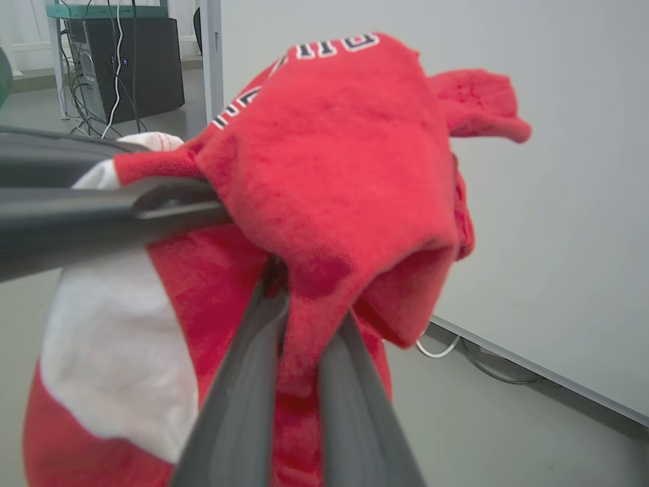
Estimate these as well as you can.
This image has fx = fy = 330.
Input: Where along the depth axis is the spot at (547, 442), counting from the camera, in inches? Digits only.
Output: 22.9
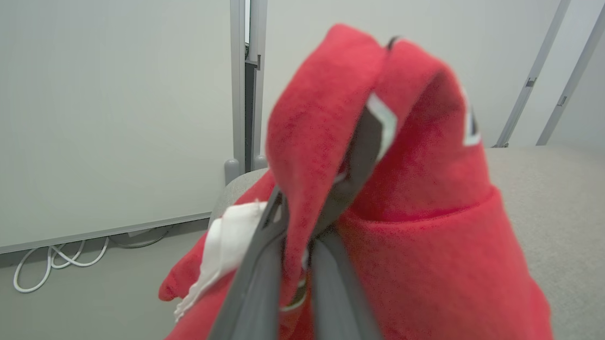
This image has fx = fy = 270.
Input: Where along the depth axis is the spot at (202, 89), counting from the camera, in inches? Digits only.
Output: 23.2
